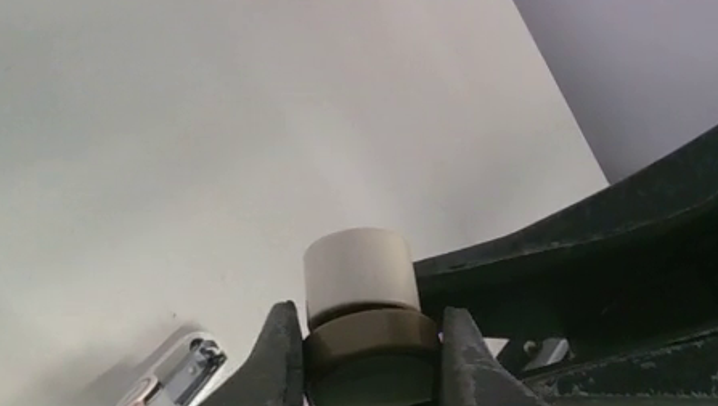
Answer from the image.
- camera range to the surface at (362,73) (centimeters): 49.6
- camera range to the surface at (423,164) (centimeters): 51.1
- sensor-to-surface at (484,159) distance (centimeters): 56.5
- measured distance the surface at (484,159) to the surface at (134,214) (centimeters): 30.5
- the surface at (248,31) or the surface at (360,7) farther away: surface at (360,7)
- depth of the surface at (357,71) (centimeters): 49.2
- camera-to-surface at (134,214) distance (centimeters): 35.1
